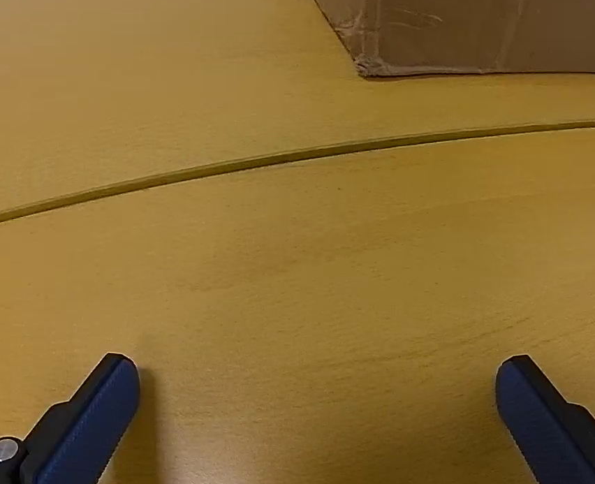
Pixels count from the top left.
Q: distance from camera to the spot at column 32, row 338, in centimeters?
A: 11.7
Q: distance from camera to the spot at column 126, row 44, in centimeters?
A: 22.0
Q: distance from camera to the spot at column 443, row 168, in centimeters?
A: 15.3
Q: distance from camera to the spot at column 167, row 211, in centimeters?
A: 14.4
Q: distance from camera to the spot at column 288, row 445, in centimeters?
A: 9.9
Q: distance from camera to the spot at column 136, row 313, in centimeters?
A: 12.2
